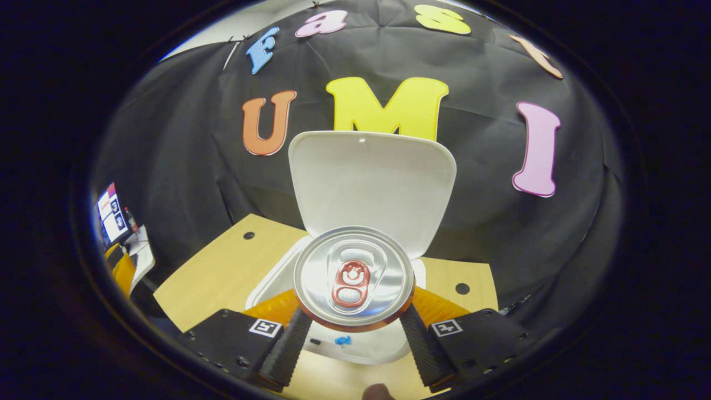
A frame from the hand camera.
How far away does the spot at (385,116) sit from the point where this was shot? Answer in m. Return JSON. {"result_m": 0.399}
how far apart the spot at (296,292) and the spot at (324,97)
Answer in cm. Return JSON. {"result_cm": 54.8}
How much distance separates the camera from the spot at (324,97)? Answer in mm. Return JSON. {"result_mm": 430}
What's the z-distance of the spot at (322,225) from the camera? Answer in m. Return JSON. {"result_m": 0.249}
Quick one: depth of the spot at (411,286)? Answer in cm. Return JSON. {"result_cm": 9.2}
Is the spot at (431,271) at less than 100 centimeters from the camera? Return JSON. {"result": true}
